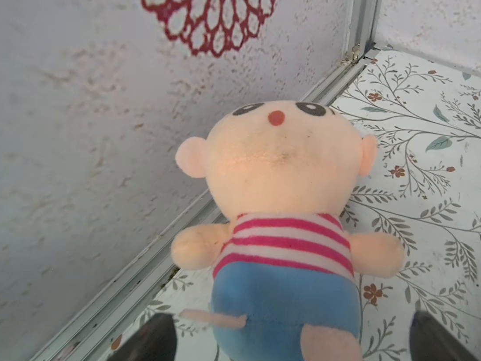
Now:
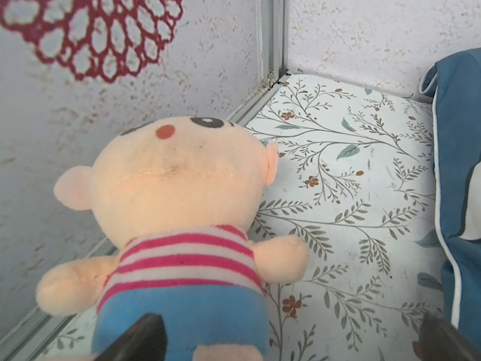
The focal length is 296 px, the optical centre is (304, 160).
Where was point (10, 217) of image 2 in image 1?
[138, 171]
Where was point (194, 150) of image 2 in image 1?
[302, 139]
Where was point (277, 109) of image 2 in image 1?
[364, 89]
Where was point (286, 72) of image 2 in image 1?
[374, 45]
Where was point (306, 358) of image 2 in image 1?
[385, 345]
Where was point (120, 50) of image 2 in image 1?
[228, 26]
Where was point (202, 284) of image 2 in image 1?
[309, 269]
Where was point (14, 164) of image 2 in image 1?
[144, 128]
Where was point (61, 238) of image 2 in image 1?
[172, 191]
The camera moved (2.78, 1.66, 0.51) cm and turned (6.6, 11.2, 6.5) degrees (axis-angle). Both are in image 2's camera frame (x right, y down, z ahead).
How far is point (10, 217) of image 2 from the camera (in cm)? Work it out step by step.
In image 1: (138, 171)
Lens distortion: small
Corrected for the turn = (138, 171) rotated by (-6.6, -11.2, -6.5) degrees = (53, 235)
Shift in x = 53 - 10 = 43 px
Pixels from centre = 53 - 304 = -251 px
Depth = (focal length * move right - pixels from centre * move ahead) / shift = (296 * 2.78 - (-251) * 0.51) / 43 = (822.88 - (-128.01)) / 43 = 950.89 / 43 = 22.1 cm
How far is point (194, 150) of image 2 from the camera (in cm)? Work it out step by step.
In image 1: (302, 139)
Lens distortion: small
Corrected for the turn = (302, 139) rotated by (-6.6, -11.2, -6.5) degrees = (243, 177)
Shift in x = 243 - 194 = 49 px
Pixels from centre = 243 - 304 = -61 px
Depth = (focal length * move right - pixels from centre * move ahead) / shift = (296 * 2.78 - (-61) * 0.51) / 49 = (822.88 - (-31.11)) / 49 = 853.99 / 49 = 17.4 cm
